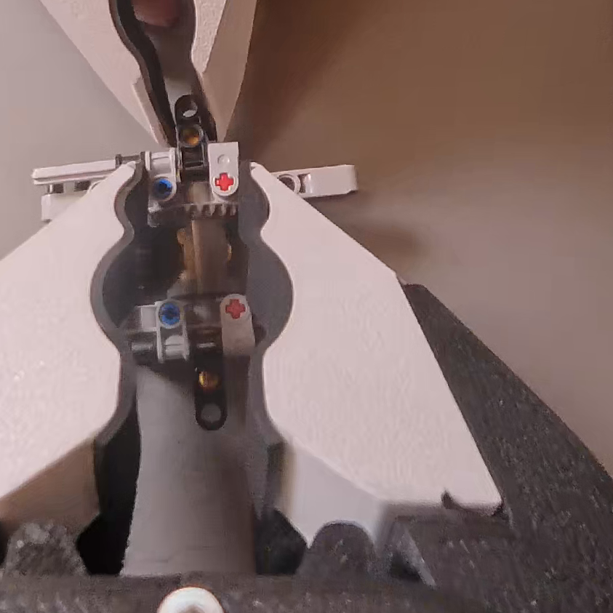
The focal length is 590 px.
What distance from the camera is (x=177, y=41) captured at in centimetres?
17.3

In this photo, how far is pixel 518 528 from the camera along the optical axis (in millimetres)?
71

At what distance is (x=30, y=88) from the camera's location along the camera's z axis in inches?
6.30

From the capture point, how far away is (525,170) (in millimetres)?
199

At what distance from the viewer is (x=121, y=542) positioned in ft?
0.52

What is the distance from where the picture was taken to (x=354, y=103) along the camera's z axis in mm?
186

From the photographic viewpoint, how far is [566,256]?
199 millimetres

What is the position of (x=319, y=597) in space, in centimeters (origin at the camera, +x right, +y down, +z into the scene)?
(0.0, 2.5, 5.7)

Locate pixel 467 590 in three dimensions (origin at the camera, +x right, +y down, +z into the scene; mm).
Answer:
(14, 26, 65)

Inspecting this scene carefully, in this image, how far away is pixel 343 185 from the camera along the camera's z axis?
0.517 ft

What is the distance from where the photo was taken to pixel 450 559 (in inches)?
2.63
